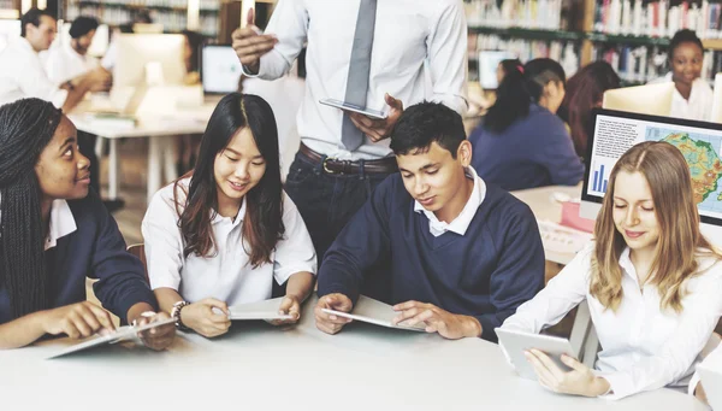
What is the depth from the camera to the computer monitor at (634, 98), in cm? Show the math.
Edge pixels: (603, 93), (672, 99)
Physical size across the view ≈ 24.4 cm
Size in pixels = √((672 − 603)² + (99 − 93)²) = 69 px
Focal length ≈ 920 px
Distance = focal length × physical size / size in pixels = 920 × 24.4 / 69 = 325.3 cm
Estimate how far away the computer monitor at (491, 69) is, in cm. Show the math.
Edge pixels: (494, 50), (494, 89)
Physical size across the view ≈ 29.5 cm
Size in pixels = 89 − 50 = 39 px
Distance = focal length × physical size / size in pixels = 920 × 29.5 / 39 = 695.9 cm
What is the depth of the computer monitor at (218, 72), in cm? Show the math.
Edge pixels: (221, 45), (221, 94)
Physical size across the view ≈ 31.6 cm
Size in pixels = 94 − 45 = 49 px
Distance = focal length × physical size / size in pixels = 920 × 31.6 / 49 = 593.3 cm
